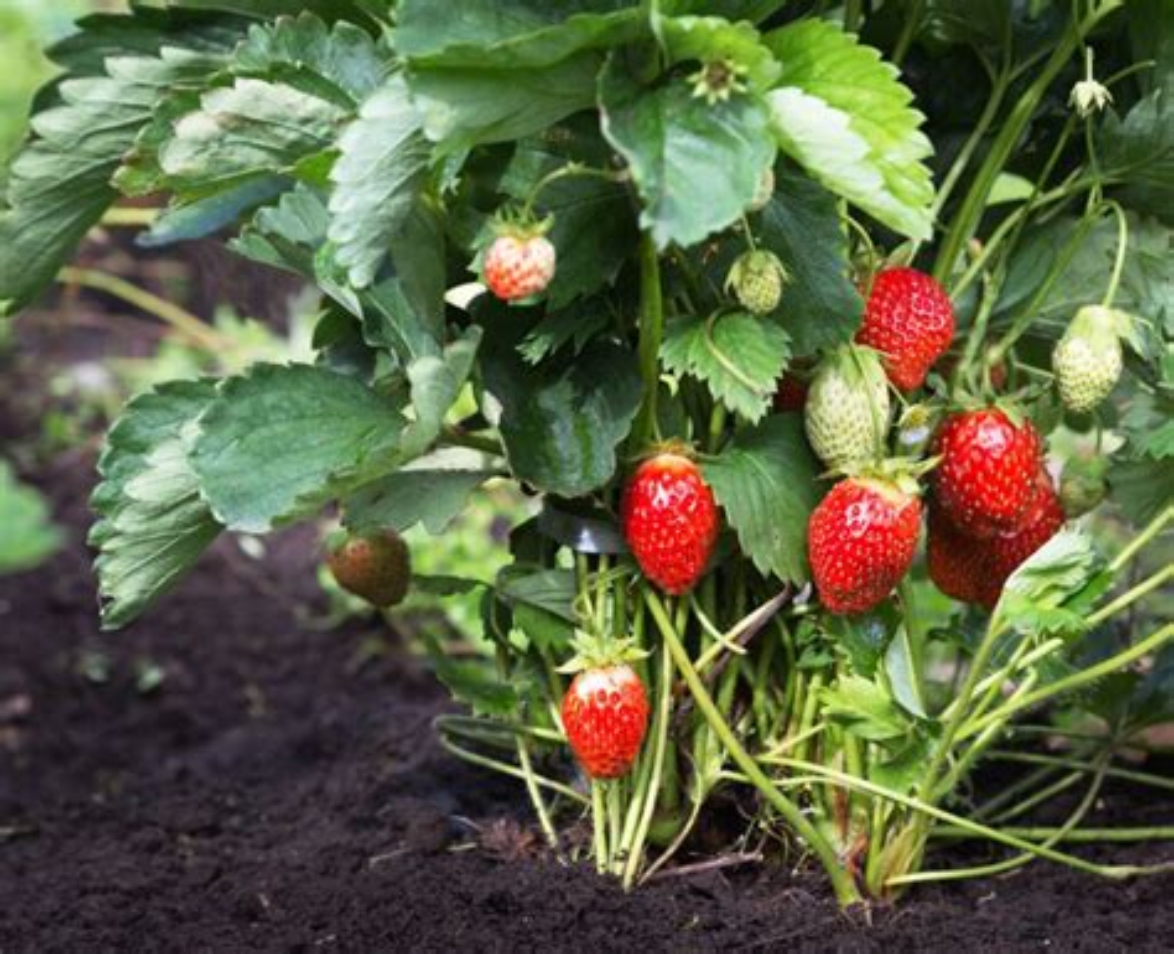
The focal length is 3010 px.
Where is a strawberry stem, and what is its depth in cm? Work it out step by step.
Position in the image: (751, 764)
Edge pixels: (647, 595), (853, 903)
Apparent size = sqrt((853 - 647)^2 + (903 - 595)^2) = 371 px
Physical size ≈ 10.6 cm
Depth = focal length * physical size / apparent size = 3010 * 10.6 / 371 = 86.0 cm
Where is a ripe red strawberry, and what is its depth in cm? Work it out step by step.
Position in the image: (863, 541)
Edge pixels: (835, 610), (885, 481)
Apparent size = sqrt((885 - 835)^2 + (610 - 481)^2) = 138 px
Physical size ≈ 3.7 cm
Depth = focal length * physical size / apparent size = 3010 * 3.7 / 138 = 80.7 cm
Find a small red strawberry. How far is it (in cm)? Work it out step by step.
Position in the image: (669, 521)
Edge pixels: (662, 454), (677, 593)
Apparent size = sqrt((677 - 662)^2 + (593 - 454)^2) = 140 px
Physical size ≈ 3.7 cm
Depth = focal length * physical size / apparent size = 3010 * 3.7 / 140 = 79.5 cm
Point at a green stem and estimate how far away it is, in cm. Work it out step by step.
Position in the image: (962, 823)
Edge pixels: (786, 761), (1145, 873)
Apparent size = sqrt((1145 - 786)^2 + (873 - 761)^2) = 376 px
Physical size ≈ 11.1 cm
Depth = focal length * physical size / apparent size = 3010 * 11.1 / 376 = 88.9 cm
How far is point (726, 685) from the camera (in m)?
0.861
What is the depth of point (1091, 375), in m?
0.805
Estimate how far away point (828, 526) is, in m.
0.799
